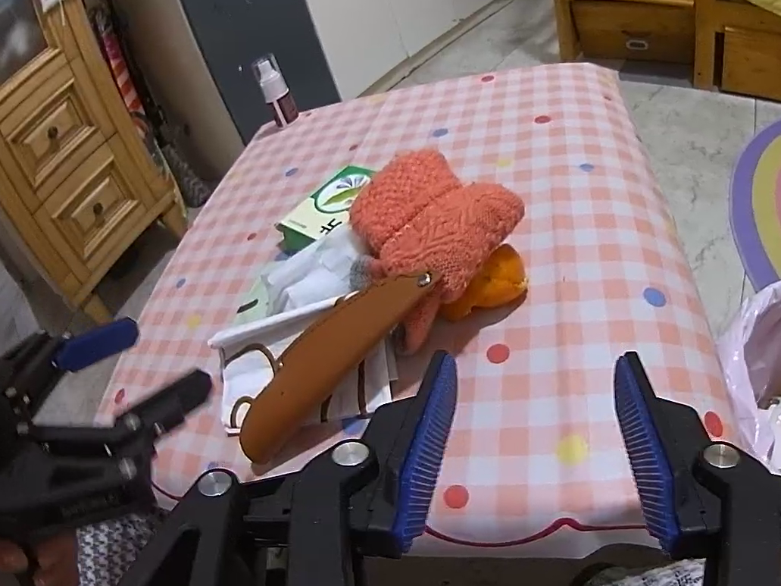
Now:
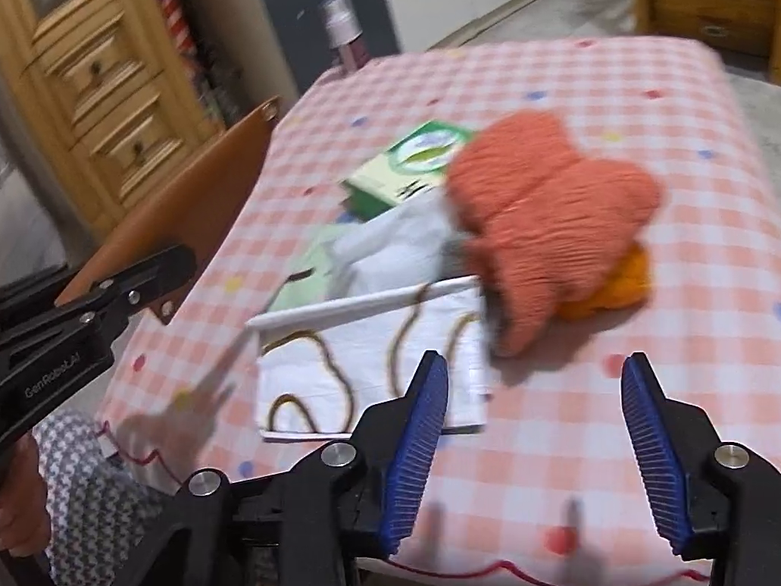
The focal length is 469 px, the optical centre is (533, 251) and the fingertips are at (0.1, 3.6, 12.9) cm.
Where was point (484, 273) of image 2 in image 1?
[382, 287]
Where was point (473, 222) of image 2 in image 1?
[372, 247]
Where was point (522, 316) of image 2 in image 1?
[412, 319]
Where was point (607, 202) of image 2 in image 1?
[472, 219]
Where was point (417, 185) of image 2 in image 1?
[334, 222]
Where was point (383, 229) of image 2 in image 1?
[305, 260]
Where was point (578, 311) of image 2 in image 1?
[458, 312]
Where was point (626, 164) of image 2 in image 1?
[492, 186]
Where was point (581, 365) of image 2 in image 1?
[468, 355]
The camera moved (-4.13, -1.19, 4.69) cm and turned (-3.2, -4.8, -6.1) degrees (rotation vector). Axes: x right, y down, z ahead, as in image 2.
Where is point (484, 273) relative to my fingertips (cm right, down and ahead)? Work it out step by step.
Match in image 1: (382, 287)
Lens distortion: too large to triangulate
Estimated depth: about 21.4 cm
Right of the camera = (x - centre x) * depth / focal length = (484 - 533) * 21.4 / 469 = -2.2 cm
Down from the camera = (y - centre y) * depth / focal length = (273 - 251) * 21.4 / 469 = 1.0 cm
Offset = (right, down, depth) - fingertips = (-2.2, 1.0, 21.4) - (0.1, 3.6, 12.9) = (-2.3, -2.6, 8.5) cm
Is that point where the fingertips would close? no
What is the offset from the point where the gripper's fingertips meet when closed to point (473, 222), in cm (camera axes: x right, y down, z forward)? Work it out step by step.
Match in image 1: (372, 247)
Lens distortion: too large to triangulate
Estimated depth: about 22.0 cm
Right of the camera = (x - centre x) * depth / focal length = (473 - 533) * 22.0 / 469 = -2.8 cm
Down from the camera = (y - centre y) * depth / focal length = (222 - 251) * 22.0 / 469 = -1.4 cm
Offset = (right, down, depth) - fingertips = (-2.8, -1.4, 22.0) - (0.1, 3.6, 12.9) = (-2.9, -5.0, 9.1) cm
Is that point where the fingertips would close? no
